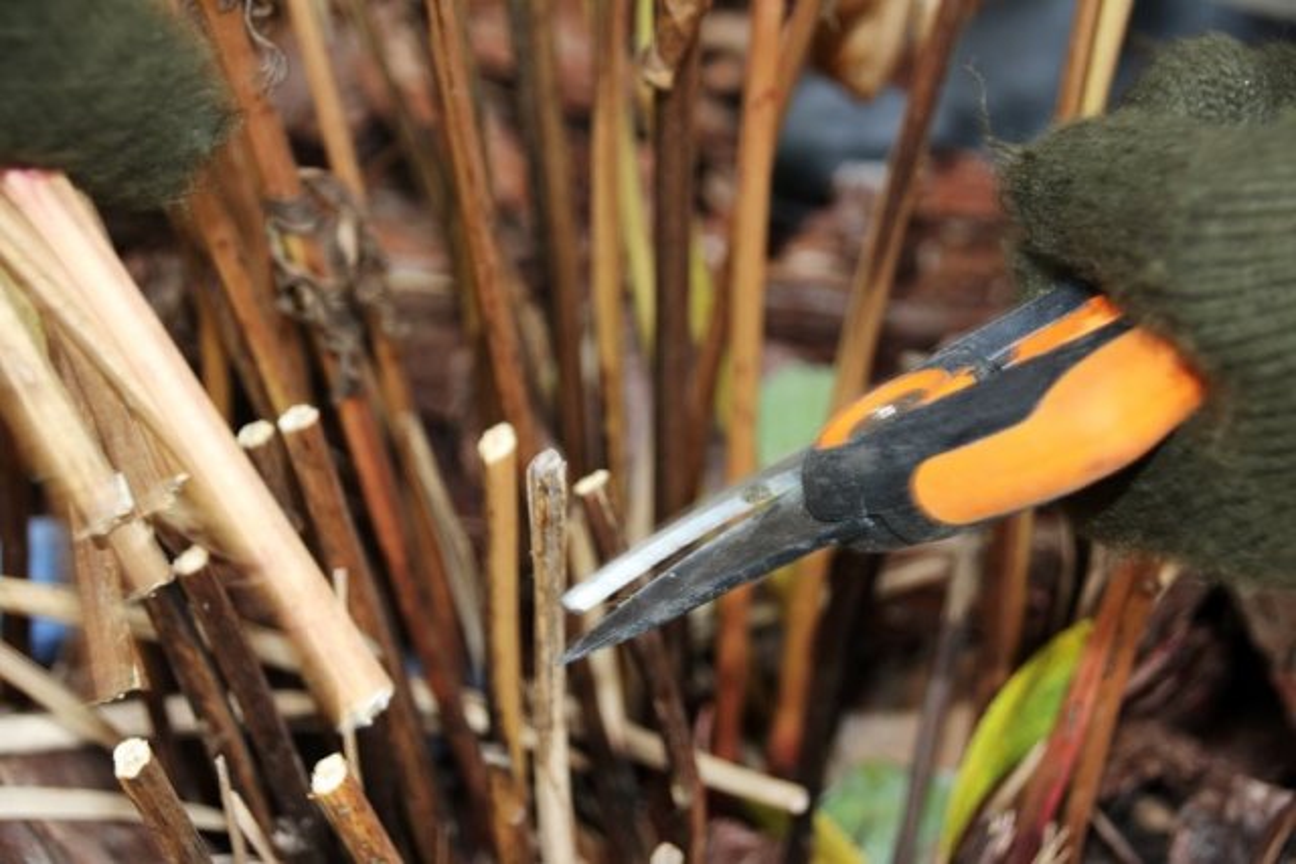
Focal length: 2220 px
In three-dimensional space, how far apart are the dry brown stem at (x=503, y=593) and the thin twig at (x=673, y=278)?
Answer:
0.079 m.
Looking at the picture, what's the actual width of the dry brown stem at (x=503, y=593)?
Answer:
0.006 m.
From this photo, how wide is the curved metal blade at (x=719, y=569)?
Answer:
0.009 m.
